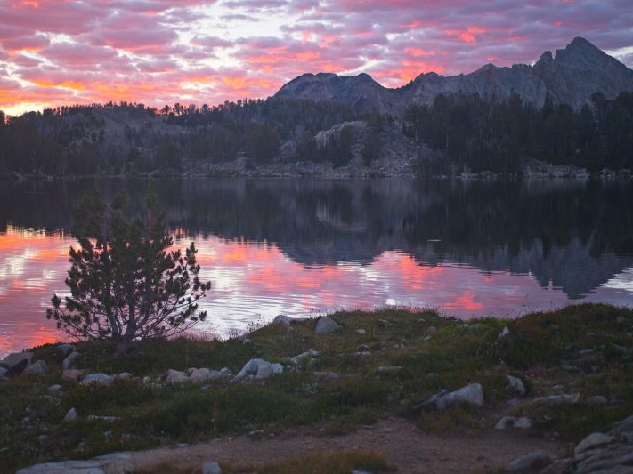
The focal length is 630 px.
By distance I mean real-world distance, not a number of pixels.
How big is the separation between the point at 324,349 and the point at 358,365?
8.88 ft

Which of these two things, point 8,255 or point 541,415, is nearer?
point 541,415

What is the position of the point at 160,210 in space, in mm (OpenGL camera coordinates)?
(-5811, 994, -23545)

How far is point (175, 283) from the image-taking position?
22.5 metres

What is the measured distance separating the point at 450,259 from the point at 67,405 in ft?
133

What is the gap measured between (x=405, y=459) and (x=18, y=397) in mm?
10635

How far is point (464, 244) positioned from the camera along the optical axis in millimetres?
61679

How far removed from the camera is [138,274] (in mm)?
22266

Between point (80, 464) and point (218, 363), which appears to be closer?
point (80, 464)

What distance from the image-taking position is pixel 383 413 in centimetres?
1459

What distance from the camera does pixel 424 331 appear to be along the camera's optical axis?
2414 centimetres

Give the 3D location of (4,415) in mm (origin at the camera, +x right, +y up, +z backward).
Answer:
(-7606, -4357, -15381)

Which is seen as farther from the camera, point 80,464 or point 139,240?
point 139,240

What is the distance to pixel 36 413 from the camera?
1555 cm

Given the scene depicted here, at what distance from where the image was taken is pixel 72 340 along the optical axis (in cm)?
2751

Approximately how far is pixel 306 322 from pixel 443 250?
33.5 m

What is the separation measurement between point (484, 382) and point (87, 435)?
9.21 m

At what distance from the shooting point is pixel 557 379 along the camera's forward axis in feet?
51.0

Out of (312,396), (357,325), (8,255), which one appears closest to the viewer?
(312,396)

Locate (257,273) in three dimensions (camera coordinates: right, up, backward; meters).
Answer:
(-4.24, -2.64, -45.52)

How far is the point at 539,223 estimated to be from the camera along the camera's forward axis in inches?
3105

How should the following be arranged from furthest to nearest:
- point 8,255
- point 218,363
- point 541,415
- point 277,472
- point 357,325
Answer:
1. point 8,255
2. point 357,325
3. point 218,363
4. point 541,415
5. point 277,472

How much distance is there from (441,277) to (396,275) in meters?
3.18
